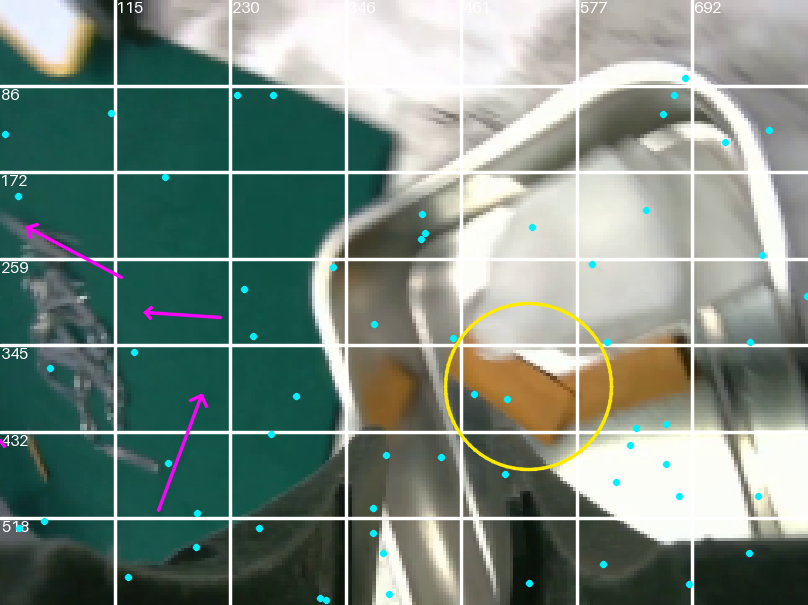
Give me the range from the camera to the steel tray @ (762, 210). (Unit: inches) 4.8 inches
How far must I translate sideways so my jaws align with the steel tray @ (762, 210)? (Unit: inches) right by 2.7 inches
